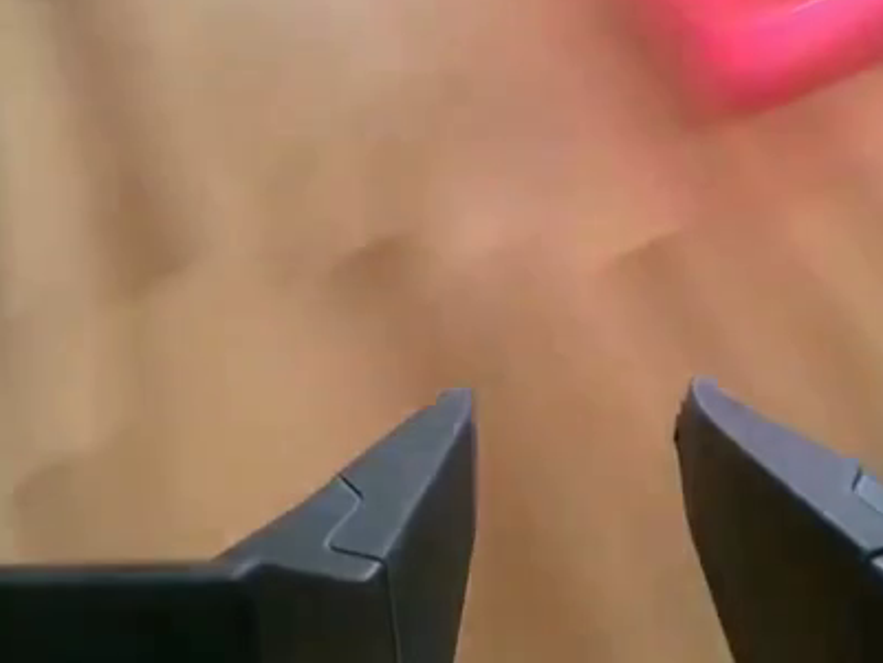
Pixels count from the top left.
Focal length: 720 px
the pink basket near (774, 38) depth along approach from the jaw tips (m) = 0.154
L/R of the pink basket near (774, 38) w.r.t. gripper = right
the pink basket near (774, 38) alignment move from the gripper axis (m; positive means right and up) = 0.073, 0.052
